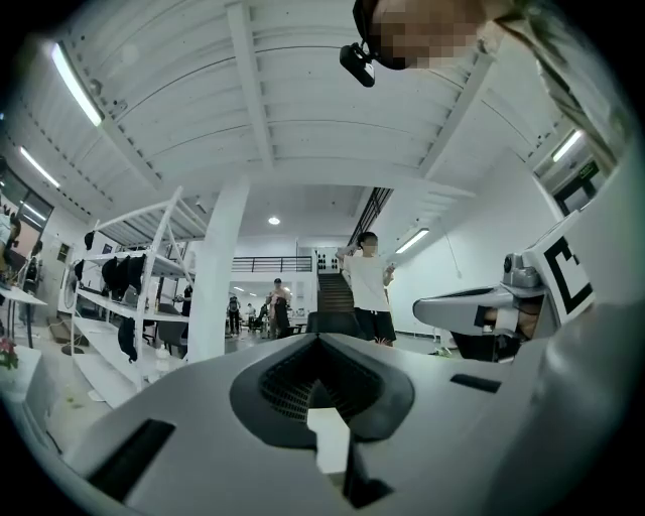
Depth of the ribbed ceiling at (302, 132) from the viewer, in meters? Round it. 1.35 m
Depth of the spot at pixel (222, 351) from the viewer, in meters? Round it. 1.10 m
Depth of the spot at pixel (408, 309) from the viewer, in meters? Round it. 3.81 m
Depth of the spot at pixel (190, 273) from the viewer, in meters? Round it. 1.12 m
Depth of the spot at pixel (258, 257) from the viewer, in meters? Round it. 4.31 m
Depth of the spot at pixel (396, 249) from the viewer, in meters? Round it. 3.71 m
